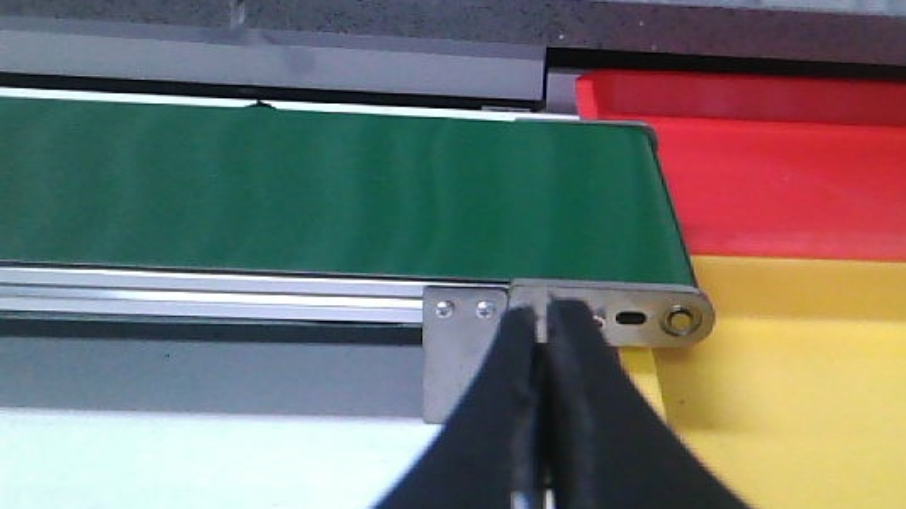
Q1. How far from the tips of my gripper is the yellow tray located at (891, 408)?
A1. The separation between the fingertips and the yellow tray measures 30.5 cm.

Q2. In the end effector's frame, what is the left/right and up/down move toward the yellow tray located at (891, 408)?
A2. To center the yellow tray located at (891, 408) on the tool axis, the gripper moves 15.0 cm right and 16.7 cm down.

